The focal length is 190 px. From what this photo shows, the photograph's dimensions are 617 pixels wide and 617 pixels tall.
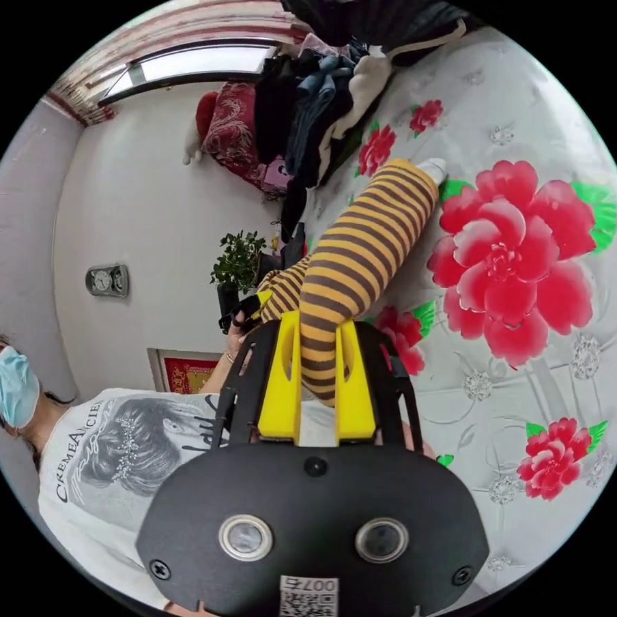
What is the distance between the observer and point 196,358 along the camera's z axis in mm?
1693

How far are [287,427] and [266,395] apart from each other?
1.6cm

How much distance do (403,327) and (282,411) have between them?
0.709 feet

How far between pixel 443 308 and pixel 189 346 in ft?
6.24

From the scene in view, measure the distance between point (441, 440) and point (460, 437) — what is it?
0.076 feet

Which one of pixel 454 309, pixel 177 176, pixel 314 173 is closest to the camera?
pixel 454 309

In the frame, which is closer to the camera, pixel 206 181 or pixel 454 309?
pixel 454 309

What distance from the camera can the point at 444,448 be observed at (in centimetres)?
13.4

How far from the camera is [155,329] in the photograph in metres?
1.42

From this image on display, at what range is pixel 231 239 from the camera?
107.5cm

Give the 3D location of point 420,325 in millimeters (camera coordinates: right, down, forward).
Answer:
(135, 20, 206)

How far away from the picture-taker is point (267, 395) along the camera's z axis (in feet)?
0.23

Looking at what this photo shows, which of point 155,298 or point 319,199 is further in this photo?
point 155,298

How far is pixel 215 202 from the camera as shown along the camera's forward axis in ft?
4.18

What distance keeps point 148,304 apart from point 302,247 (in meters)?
1.52

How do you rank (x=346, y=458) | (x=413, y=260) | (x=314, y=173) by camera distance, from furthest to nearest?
(x=314, y=173) > (x=413, y=260) > (x=346, y=458)

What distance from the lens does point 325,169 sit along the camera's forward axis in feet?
1.71

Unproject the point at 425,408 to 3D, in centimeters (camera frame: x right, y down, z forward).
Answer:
(13.4, 11.2, 17.5)

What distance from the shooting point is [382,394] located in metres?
0.07

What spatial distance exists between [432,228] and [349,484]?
0.836 feet

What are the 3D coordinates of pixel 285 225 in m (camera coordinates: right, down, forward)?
(-0.130, -0.478, 1.038)

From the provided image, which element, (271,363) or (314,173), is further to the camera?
(314,173)

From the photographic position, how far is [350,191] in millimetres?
424
